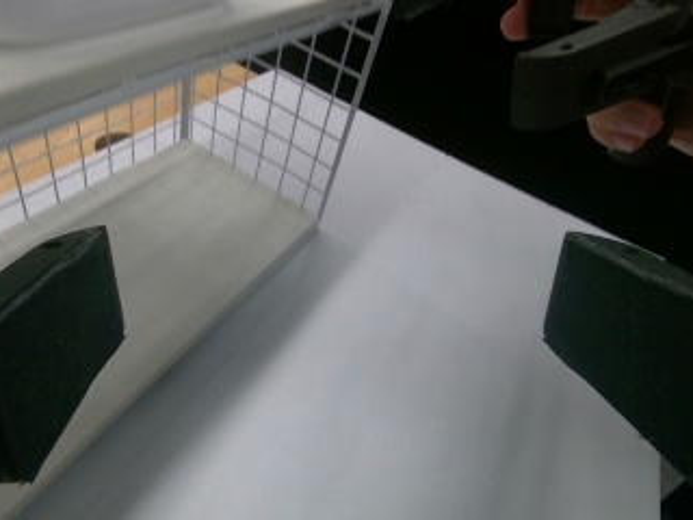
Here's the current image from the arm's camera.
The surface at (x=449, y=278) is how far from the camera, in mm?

About 414 millimeters.

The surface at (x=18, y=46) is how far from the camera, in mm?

About 117 millimeters.

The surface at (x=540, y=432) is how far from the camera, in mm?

About 330 millimeters.

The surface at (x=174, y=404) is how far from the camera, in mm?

About 266 millimeters.

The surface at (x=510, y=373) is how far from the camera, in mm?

About 359 millimeters.

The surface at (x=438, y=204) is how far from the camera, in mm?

About 488 millimeters.

